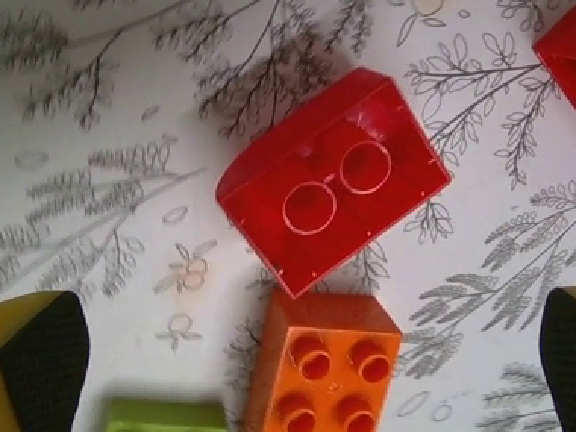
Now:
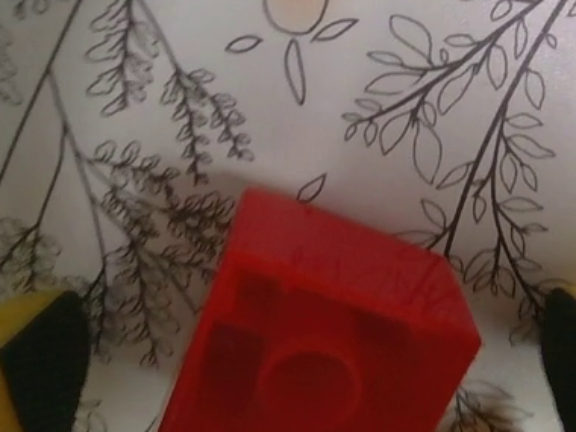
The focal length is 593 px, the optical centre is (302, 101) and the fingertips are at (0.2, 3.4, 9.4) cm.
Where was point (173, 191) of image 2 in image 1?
[312, 46]
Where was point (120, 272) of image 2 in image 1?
[251, 70]
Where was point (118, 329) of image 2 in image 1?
[224, 103]
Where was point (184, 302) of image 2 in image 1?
[271, 109]
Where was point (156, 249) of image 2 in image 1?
[280, 71]
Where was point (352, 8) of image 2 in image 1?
[446, 18]
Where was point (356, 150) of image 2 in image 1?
[405, 84]
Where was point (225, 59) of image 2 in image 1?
[382, 1]
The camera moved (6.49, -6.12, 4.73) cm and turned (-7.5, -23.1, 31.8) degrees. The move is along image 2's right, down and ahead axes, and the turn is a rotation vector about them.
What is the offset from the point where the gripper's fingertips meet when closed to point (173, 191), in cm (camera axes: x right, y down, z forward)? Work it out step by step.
Same point in image 1: (312, 46)
Lens distortion: small
Corrected for the turn = (312, 46) rotated by (7.5, 23.1, -31.8) degrees = (498, -105)
Shift in x = 498 - 173 = 325 px
Pixels from centre = 498 - 302 = 196 px
Depth = (focal length * move right - pixels from centre * move ahead) / shift = (593 * 6.49 - 196 * 4.73) / 325 = (3848.57 - 927.08) / 325 = 2921.49 / 325 = 9.0 cm
Right of the camera = (x - centre x) * depth / focal length = (173 - 302) * 9.0 / 593 = -2.0 cm
Down from the camera = (y - centre y) * depth / focal length = (191 - 101) * 9.0 / 593 = 1.4 cm
Offset = (right, down, depth) - fingertips = (-2.0, 1.4, 9.0) - (0.2, 3.4, 9.4) = (-2.2, -2.0, -0.4) cm
Is that point where the fingertips would close? no
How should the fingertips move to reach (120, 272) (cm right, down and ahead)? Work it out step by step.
Same point in image 1: (251, 70)
Lens distortion: small
Corrected for the turn = (251, 70) rotated by (7.5, 23.1, -31.8) degrees = (453, -43)
Shift in x = 453 - 120 = 333 px
Pixels from centre = 453 - 302 = 151 px
Depth = (focal length * move right - pixels from centre * move ahead) / shift = (593 * 6.49 - 151 * 4.73) / 333 = (3848.57 - 714.23) / 333 = 3134.34 / 333 = 9.4 cm
Right of the camera = (x - centre x) * depth / focal length = (120 - 302) * 9.4 / 593 = -2.9 cm
Down from the camera = (y - centre y) * depth / focal length = (272 - 101) * 9.4 / 593 = 2.7 cm
Offset = (right, down, depth) - fingertips = (-2.9, 2.7, 9.4) - (0.2, 3.4, 9.4) = (-3.1, -0.7, 0.0) cm
Is that point where the fingertips would close? maybe
